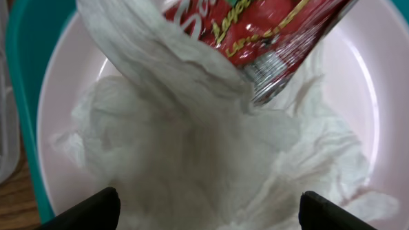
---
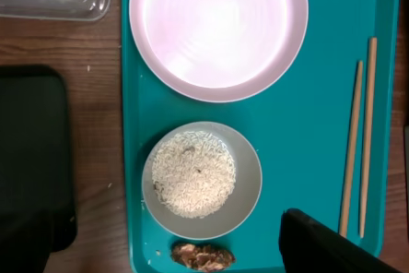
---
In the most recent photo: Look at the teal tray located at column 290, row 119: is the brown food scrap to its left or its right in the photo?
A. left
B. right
A
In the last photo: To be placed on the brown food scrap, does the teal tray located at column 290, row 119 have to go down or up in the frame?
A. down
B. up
A
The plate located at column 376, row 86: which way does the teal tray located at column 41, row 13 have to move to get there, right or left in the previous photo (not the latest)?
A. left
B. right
B
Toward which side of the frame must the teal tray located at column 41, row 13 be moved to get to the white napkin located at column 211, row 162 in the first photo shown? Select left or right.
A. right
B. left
A
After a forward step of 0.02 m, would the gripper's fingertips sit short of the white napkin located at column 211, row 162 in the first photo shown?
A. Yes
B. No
A
